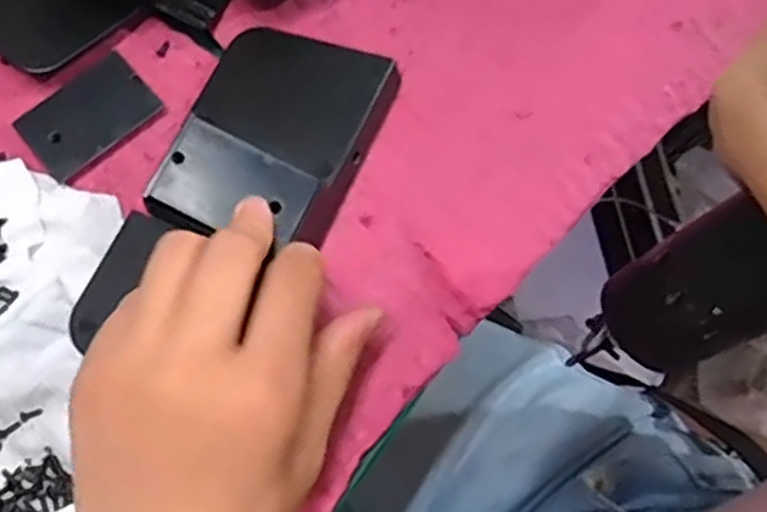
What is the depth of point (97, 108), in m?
0.333
